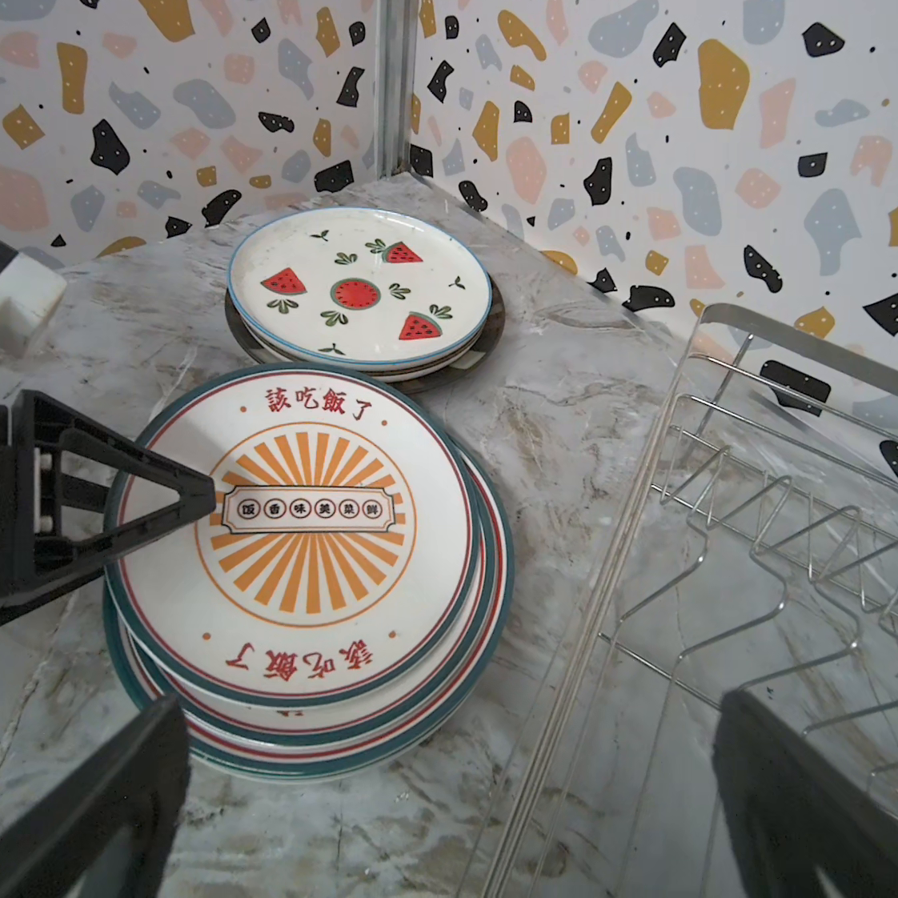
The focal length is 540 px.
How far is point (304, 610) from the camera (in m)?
0.255
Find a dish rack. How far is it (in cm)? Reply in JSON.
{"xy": [810, 583], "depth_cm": 34.3}
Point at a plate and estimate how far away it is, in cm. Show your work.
Pixel: (356, 289)
Edges: (229, 266), (489, 310)
Size in the image = √((489 − 229)² + (310 − 266)²) = 264 px
Physical size ≈ 20.4 cm
Depth = focal length × physical size / size in the image = 540 × 20.4 / 264 = 41.7 cm
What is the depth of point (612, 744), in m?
0.264
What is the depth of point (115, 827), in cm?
7.3
